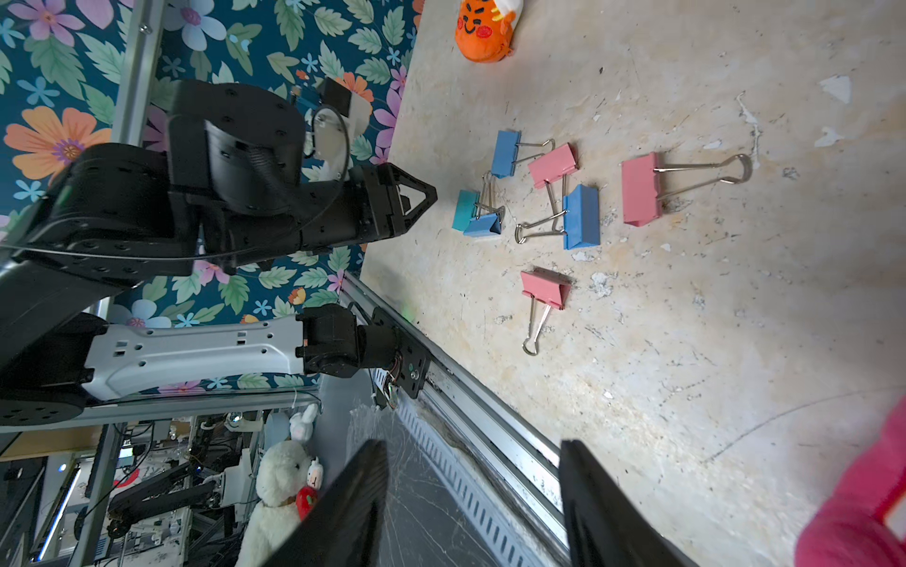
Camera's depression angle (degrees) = 38 deg
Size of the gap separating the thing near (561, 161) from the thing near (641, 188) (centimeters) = 5 centimetres
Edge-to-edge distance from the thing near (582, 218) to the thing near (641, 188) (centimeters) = 3 centimetres
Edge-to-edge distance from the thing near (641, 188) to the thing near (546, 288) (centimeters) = 7 centimetres
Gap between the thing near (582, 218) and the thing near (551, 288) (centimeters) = 3 centimetres
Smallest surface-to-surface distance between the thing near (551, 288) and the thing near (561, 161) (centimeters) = 8 centimetres
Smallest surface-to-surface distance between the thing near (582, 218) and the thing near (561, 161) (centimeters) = 3 centimetres
